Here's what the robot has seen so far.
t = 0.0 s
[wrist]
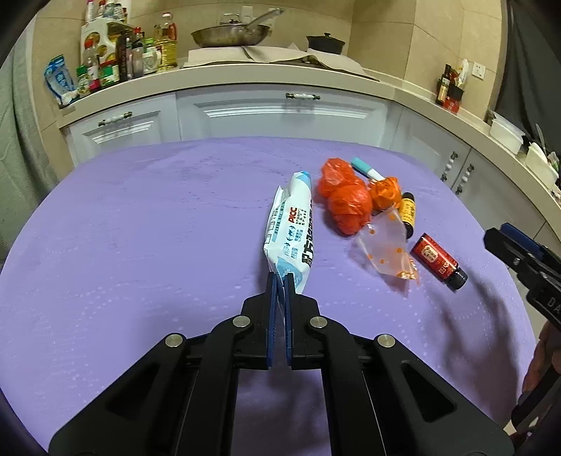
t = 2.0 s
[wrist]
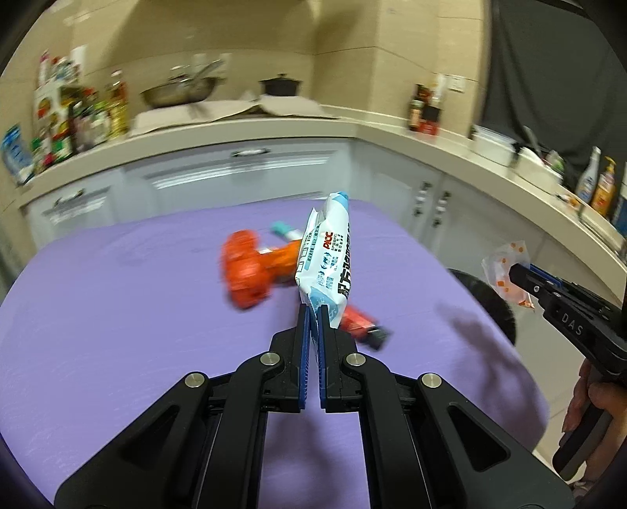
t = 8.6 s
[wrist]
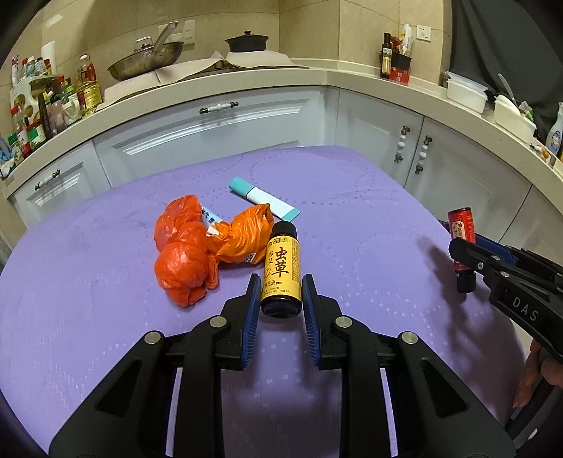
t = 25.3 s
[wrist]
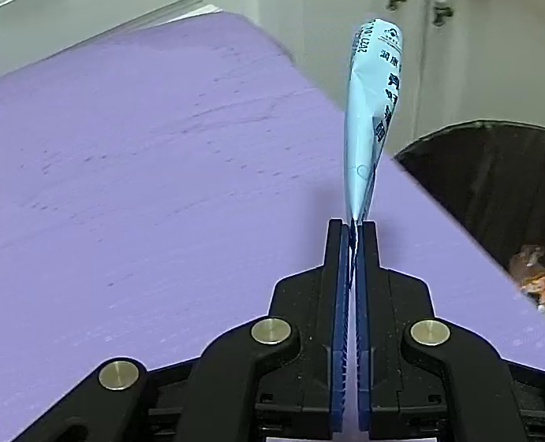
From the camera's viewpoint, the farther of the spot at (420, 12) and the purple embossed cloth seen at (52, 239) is the spot at (420, 12).
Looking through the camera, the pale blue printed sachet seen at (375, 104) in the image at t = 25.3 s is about 13.4 cm away.
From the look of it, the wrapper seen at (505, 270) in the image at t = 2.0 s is 17.9 cm from the camera.
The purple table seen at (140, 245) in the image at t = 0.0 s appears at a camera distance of 17.8 cm.
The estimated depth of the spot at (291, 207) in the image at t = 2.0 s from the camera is 43.4 cm.
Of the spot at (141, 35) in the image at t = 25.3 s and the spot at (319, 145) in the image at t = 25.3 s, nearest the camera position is the spot at (319, 145) in the image at t = 25.3 s.
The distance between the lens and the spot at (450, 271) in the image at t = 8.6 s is 16.3 cm.
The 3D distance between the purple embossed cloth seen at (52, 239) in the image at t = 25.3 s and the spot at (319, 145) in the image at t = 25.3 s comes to 15.7 cm.
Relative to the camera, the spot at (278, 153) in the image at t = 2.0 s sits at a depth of 74.1 cm.
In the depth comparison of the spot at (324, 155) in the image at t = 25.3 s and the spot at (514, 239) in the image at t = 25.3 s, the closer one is the spot at (324, 155) in the image at t = 25.3 s.
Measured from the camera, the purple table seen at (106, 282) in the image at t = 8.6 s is 15.8 cm away.
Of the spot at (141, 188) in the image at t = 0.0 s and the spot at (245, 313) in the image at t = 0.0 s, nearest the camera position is the spot at (245, 313) in the image at t = 0.0 s.
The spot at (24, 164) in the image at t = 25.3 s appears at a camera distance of 28.5 cm.
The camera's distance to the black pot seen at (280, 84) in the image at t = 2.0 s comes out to 82.3 cm.
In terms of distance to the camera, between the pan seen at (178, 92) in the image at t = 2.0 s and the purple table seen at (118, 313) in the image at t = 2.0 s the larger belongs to the pan.
